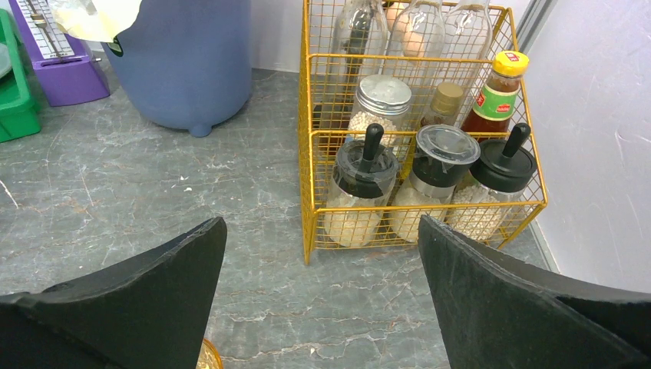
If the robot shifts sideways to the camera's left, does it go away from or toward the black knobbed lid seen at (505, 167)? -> Away from
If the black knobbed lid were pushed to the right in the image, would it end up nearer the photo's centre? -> No
